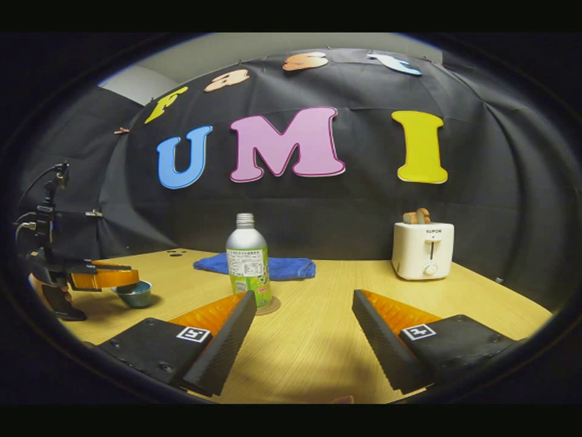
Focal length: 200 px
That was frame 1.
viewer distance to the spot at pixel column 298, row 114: 0.525m.
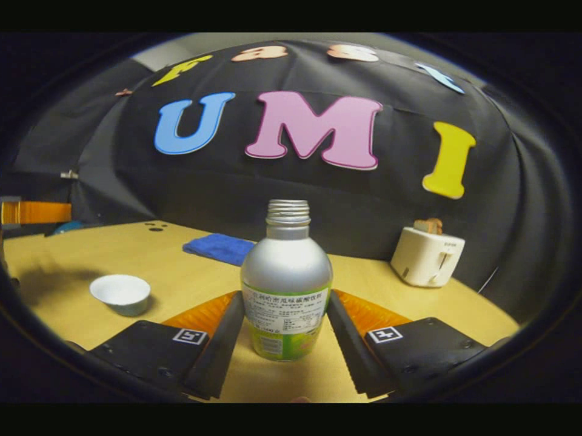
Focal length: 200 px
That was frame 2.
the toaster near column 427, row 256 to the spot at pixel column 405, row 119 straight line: 0.430m.
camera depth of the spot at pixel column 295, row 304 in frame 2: 0.101m.
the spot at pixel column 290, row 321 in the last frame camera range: 0.104m.
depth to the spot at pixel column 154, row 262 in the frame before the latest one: 0.523m.
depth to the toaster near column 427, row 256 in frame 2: 0.351m.
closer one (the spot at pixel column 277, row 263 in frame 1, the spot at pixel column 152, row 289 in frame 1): The spot at pixel column 152, row 289 in frame 1.
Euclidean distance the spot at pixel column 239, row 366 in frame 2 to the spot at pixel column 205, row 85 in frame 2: 0.770m.
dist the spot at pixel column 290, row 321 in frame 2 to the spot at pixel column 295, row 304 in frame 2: 0.018m.
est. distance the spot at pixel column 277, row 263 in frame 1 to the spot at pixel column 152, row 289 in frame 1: 0.356m.
